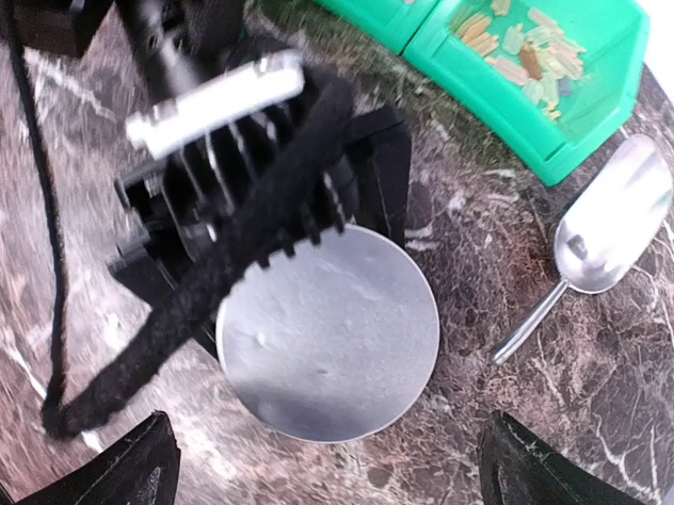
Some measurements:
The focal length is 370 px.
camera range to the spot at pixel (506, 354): 18.8 centimetres
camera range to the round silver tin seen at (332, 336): 13.3 centimetres
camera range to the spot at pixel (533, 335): 20.9 centimetres
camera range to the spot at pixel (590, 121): 17.2 centimetres
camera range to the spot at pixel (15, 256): 17.4 centimetres
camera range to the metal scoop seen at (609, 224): 18.7 centimetres
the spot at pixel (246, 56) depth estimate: 12.9 centimetres
